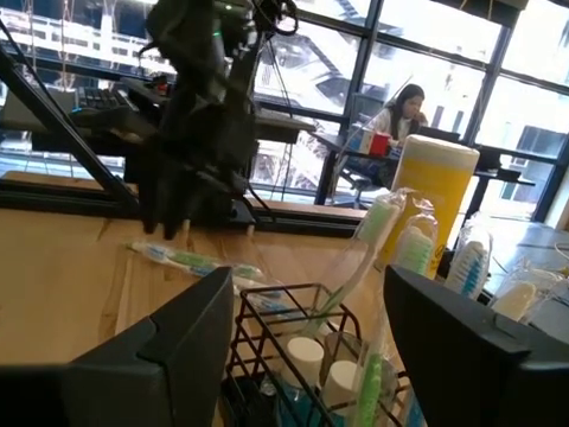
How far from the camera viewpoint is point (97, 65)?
3064 mm

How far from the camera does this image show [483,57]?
3.754 metres

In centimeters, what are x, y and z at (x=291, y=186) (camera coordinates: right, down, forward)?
(5.8, -24.3, 350.7)

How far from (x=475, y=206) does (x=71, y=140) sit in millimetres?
3314

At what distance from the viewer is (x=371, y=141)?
226.9cm

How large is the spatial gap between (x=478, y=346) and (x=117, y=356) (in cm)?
5.9

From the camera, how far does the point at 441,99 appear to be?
379.5cm

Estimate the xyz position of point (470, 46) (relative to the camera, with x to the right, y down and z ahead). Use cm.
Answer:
(178.5, -160.5, 369.0)

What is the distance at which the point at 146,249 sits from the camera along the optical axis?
1.655 feet

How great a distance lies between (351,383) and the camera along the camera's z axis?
208mm

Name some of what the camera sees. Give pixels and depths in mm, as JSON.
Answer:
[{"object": "caddy", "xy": [301, 345], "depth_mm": 234}, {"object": "person", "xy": [402, 113], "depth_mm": 2735}]

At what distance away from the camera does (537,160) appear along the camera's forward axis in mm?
4243

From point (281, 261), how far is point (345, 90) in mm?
3282

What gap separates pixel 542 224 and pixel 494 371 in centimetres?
531.9

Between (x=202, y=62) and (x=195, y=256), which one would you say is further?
(x=195, y=256)

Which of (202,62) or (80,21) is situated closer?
(202,62)

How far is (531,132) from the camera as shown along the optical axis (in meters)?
4.154

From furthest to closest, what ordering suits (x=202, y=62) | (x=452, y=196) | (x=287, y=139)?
1. (x=287, y=139)
2. (x=452, y=196)
3. (x=202, y=62)
